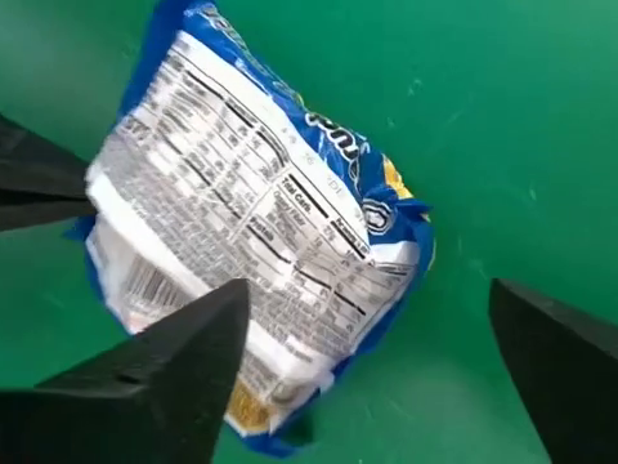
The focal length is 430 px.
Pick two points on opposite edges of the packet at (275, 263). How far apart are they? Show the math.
True span ≈ 11.3 cm
Edges: (117, 121), (370, 348)
Span in the image = √((370 − 117)² + (348 − 121)²) = 340 px
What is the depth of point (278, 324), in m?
0.13
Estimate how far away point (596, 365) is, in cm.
7.2
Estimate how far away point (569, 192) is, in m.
0.14
